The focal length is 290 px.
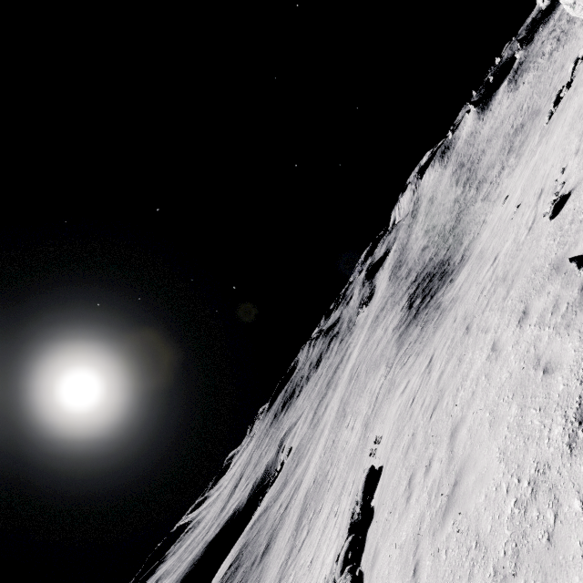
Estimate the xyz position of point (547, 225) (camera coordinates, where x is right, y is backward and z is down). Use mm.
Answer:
(6995, -7980, -1808)

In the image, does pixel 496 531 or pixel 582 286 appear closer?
pixel 496 531

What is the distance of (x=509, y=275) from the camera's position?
29.8 feet

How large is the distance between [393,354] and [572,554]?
25.7 m

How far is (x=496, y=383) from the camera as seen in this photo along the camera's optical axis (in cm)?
578

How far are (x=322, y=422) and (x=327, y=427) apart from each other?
18686mm

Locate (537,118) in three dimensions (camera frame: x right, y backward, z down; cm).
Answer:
(2885, -3412, -2021)

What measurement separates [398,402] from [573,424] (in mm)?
13388

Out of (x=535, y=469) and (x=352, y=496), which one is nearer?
(x=535, y=469)

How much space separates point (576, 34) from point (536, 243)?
175ft

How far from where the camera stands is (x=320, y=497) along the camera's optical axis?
29.6 meters

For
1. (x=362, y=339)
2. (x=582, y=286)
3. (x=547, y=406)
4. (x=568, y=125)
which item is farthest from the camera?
(x=362, y=339)

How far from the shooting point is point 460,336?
11.0 m

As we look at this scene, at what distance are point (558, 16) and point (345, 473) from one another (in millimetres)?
86075

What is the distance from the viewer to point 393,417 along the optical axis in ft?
47.6

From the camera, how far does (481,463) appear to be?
15.7ft

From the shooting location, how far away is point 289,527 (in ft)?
125

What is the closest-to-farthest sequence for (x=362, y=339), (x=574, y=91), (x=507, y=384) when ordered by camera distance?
1. (x=507, y=384)
2. (x=574, y=91)
3. (x=362, y=339)

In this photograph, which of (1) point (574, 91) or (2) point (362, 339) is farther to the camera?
(2) point (362, 339)

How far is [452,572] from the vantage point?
4086mm

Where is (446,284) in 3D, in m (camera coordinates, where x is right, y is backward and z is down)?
(14.36, -26.95, -0.63)

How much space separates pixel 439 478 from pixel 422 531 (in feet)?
3.38

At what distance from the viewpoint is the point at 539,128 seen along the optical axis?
88.8ft
